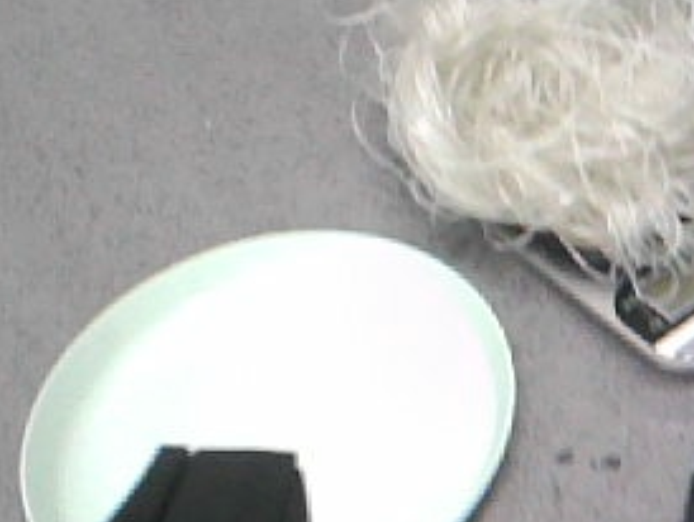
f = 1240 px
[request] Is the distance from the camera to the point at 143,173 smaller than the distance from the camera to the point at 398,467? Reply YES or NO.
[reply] NO.
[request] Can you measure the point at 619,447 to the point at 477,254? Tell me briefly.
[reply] Approximately 117 millimeters.
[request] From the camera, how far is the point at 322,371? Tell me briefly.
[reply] Estimated at 497 millimeters.
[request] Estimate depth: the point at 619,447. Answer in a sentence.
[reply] Its depth is about 449 millimeters.
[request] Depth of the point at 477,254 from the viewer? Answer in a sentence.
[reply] Its depth is about 531 millimeters.
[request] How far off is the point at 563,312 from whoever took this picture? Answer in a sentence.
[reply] Its depth is about 500 millimeters.
